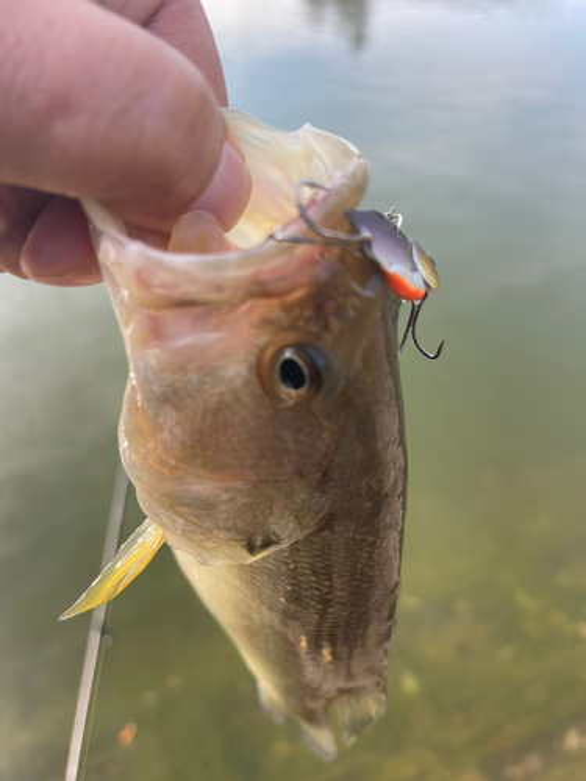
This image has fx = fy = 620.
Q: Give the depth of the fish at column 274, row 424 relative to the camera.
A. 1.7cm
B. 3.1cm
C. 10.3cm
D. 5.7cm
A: C
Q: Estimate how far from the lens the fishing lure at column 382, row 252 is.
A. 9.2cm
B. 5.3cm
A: A
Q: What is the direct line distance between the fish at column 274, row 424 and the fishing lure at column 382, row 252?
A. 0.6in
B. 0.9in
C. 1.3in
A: C
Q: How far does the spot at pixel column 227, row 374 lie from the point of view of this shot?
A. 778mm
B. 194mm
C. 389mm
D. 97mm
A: D
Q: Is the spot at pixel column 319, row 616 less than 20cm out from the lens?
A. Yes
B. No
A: A
